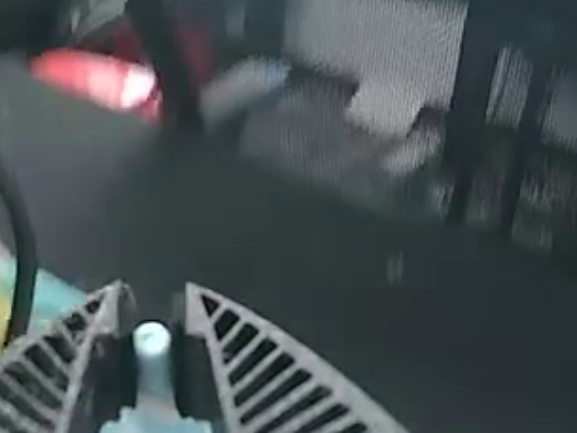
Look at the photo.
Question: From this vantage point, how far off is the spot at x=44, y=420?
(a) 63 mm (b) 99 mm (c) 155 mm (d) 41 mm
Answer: b

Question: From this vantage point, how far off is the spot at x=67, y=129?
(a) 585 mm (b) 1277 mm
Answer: a

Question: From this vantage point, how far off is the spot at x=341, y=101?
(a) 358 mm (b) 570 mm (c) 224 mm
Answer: b

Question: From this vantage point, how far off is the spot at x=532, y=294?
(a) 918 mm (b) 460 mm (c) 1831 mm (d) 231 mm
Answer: b

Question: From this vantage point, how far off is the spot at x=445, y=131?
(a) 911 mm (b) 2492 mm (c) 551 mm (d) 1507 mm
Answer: c

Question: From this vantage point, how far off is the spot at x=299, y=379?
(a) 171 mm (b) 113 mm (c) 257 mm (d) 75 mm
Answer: b

